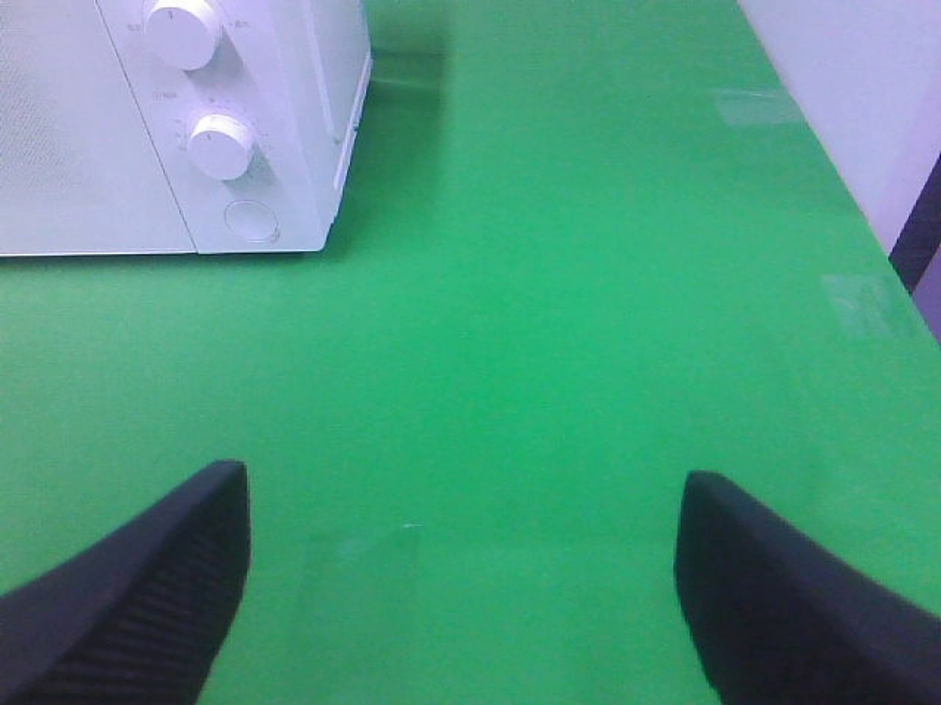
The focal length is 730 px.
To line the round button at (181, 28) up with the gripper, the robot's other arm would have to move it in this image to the right.
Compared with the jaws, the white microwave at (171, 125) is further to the left in the image.
